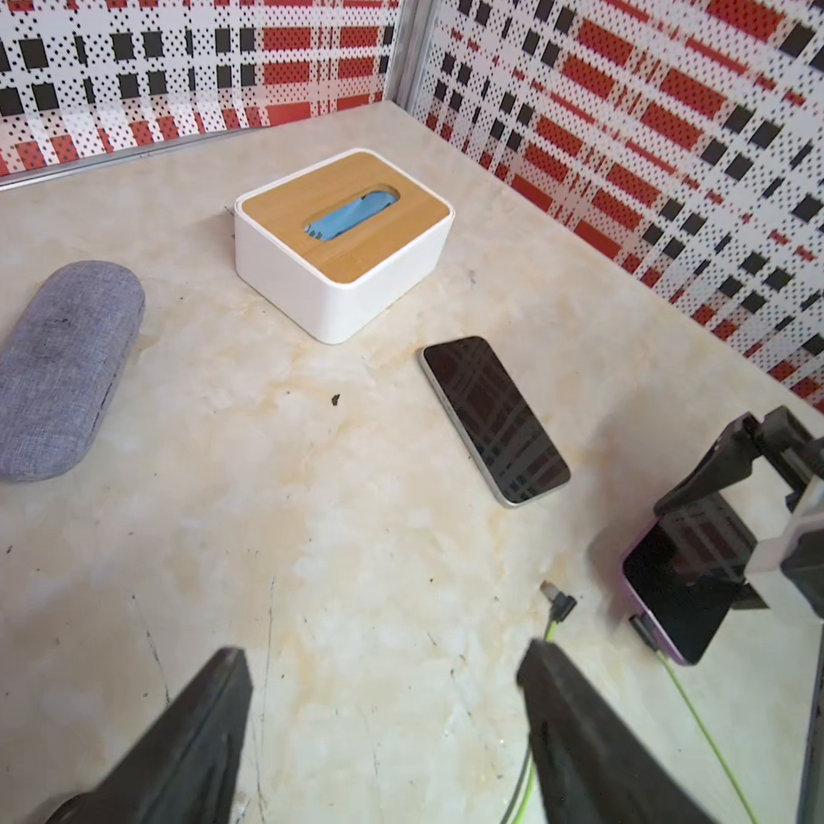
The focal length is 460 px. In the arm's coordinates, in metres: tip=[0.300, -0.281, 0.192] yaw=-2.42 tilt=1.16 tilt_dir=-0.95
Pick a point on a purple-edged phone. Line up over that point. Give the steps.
Purple-edged phone: at (687, 559)
Going straight down, the gripper lands at: (303, 753)
Gap right in the image ≈ 0.257 m
Gap up in the image ≈ 0.108 m
Image right, in the arm's axes = (cos(yaw), sin(yaw)) = (cos(-2.42), sin(-2.42)) = (-0.751, -0.661)
Image up, in the arm's axes = (-sin(yaw), cos(yaw)) = (0.661, -0.751)
Move = gap right × image right + gap up × image up = 0.257 × (-0.751, -0.661) + 0.108 × (0.661, -0.751) = (-0.122, -0.251) m
Target = tip + move = (0.300, -0.281) + (-0.122, -0.251) = (0.178, -0.532) m
Length of the move = √((-0.122)² + (-0.251)²) = 0.279 m
Lined up before the move (within 0.02 m)? 0.279 ≥ 0.02, so no
